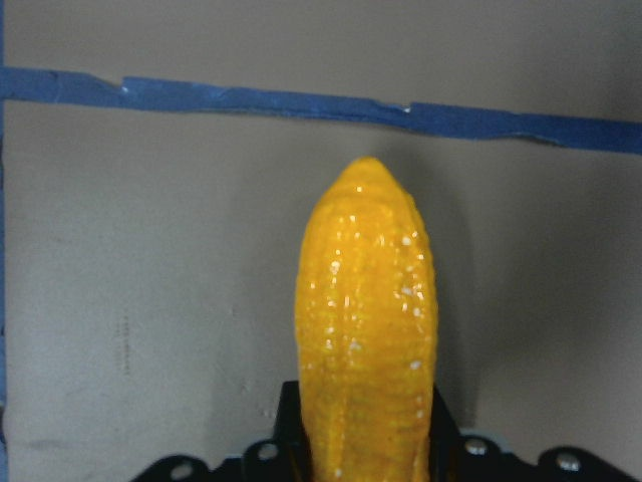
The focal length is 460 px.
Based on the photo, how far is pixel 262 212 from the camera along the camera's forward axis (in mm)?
148

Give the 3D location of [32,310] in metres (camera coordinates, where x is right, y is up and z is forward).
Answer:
(-0.096, -0.024, 0.151)

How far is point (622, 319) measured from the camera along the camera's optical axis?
0.513 ft

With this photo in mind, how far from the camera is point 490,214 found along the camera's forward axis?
0.150 meters

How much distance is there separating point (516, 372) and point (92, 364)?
0.467ft

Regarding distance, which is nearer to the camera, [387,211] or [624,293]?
[387,211]

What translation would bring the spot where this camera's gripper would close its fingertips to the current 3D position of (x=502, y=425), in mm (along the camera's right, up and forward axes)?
(50, -5, 1)

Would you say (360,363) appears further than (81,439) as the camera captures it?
No

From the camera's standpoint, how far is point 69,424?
0.513ft

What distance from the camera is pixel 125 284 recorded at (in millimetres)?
150

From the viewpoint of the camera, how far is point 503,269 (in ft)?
0.502

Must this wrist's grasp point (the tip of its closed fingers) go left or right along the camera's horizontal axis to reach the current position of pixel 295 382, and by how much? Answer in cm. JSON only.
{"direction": "left", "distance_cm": 2.1}

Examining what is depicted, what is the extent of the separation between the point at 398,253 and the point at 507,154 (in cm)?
5.3

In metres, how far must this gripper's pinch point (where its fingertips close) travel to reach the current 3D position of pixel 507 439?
0.053

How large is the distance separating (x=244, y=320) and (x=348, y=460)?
55 mm

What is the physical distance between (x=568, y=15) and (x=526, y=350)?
10.8 cm

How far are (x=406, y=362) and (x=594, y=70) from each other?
0.355 feet

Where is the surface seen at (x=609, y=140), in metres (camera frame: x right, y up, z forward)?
(0.091, 0.031, 0.148)

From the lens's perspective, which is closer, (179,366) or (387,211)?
(387,211)

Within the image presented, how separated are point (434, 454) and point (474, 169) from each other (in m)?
0.086

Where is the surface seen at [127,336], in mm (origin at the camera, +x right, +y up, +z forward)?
(-66, -33, 153)

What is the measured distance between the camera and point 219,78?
143 millimetres

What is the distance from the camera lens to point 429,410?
0.420ft

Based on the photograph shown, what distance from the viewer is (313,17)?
141mm
